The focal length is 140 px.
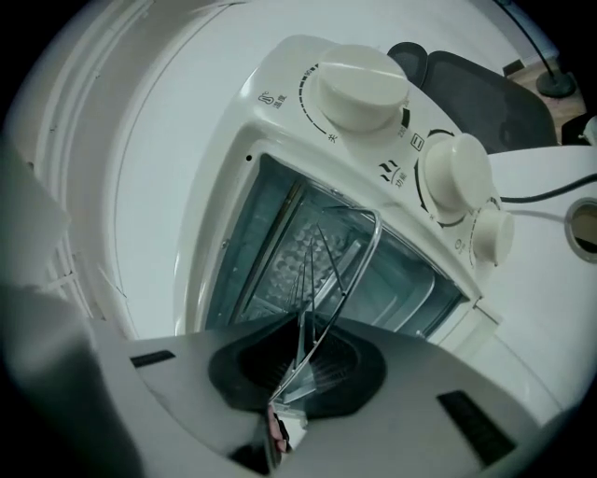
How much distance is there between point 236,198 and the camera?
0.223 ft

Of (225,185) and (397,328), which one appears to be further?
(397,328)

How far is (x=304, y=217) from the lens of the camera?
31.2 cm

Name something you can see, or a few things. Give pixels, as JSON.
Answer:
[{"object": "bar", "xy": [371, 242]}]

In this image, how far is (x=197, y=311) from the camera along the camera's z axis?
0.288ft

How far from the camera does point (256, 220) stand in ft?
0.43

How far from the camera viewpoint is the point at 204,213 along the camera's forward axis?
62mm

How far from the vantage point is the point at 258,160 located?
2.49 inches

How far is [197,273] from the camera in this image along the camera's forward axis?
0.246 ft

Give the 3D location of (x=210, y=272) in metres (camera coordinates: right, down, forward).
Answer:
(-0.058, 0.019, 0.080)

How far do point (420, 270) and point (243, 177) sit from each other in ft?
0.52

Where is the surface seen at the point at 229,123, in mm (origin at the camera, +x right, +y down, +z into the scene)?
(-33, -55, 49)

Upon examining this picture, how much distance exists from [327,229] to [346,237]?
49 mm

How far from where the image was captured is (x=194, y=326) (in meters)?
0.09

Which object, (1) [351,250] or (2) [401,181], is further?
(1) [351,250]

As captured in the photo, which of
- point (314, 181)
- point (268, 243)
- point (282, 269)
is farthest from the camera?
point (282, 269)

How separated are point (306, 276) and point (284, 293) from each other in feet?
0.26
